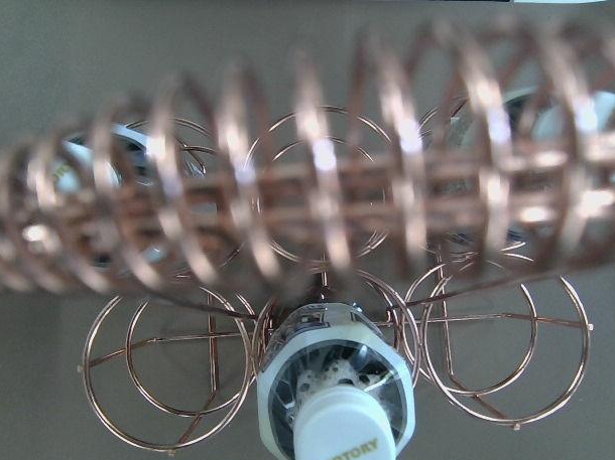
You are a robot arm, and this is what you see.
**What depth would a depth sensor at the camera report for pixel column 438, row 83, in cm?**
37.4

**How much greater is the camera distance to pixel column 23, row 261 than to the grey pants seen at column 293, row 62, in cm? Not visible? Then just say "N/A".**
N/A

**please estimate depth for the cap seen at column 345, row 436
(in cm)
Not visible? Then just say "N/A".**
13.7

